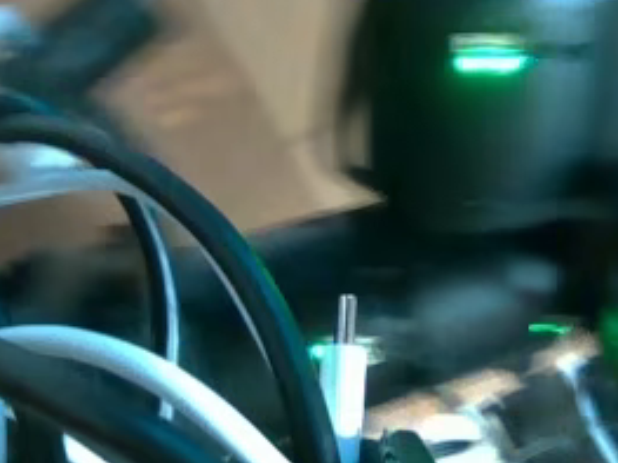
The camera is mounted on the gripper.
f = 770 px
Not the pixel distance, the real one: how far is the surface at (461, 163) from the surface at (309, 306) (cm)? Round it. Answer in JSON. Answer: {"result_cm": 5}
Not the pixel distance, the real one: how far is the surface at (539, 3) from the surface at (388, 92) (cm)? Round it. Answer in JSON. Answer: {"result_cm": 4}
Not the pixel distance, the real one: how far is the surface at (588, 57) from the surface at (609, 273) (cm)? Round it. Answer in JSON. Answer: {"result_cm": 6}
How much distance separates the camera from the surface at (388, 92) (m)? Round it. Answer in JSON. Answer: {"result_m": 0.17}
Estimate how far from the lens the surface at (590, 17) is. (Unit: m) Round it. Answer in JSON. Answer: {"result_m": 0.15}
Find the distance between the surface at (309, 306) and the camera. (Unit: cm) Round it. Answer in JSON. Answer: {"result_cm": 19}
